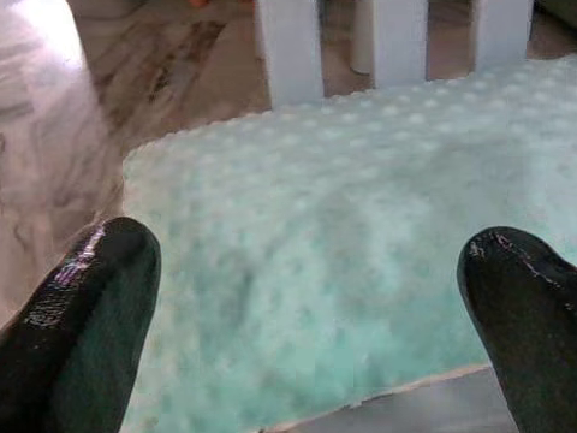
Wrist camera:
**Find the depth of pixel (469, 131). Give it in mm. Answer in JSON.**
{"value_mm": 316}

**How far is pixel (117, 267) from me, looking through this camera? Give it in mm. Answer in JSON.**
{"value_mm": 82}

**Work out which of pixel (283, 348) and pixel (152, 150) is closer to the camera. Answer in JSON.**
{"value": "pixel (283, 348)"}

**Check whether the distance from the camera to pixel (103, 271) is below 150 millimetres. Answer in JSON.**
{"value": true}

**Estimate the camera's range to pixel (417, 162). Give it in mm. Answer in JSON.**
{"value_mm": 304}

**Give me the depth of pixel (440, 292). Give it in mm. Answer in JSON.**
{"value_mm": 265}

